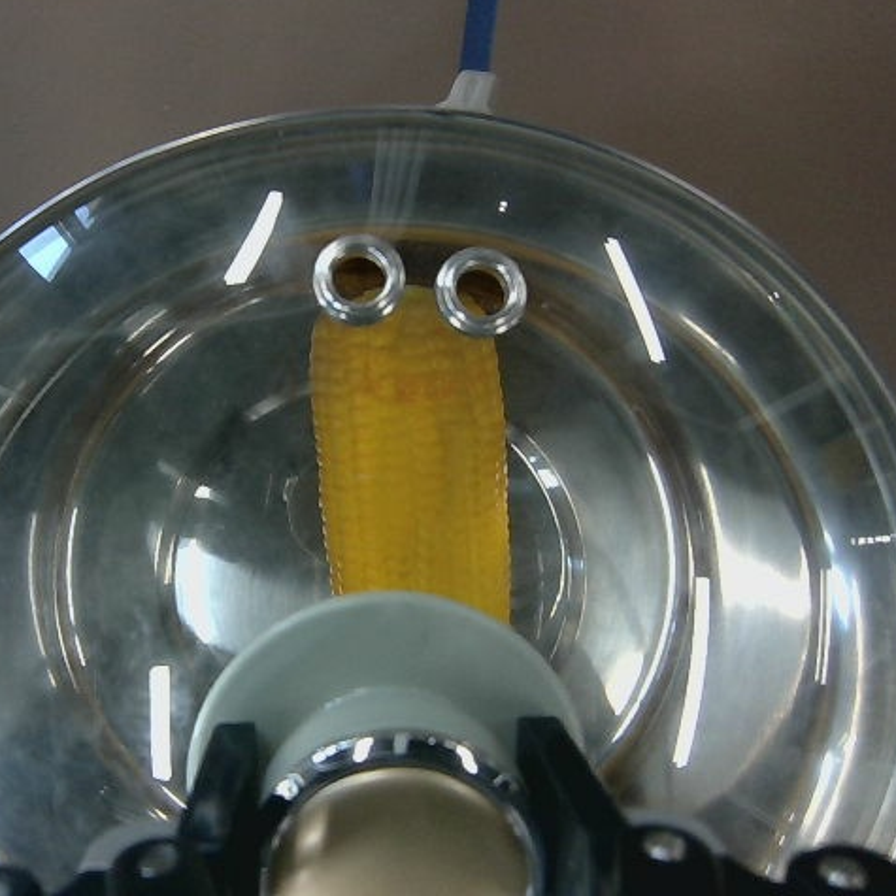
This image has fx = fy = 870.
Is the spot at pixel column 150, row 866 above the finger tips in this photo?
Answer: No
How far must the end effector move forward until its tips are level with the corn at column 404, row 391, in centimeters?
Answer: Around 6.0 cm
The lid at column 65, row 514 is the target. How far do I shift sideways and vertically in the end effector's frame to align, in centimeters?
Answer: Left 8.1 cm, then up 3.2 cm
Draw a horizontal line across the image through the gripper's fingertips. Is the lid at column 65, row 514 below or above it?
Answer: Above
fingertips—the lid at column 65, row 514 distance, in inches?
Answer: Around 4.7 in
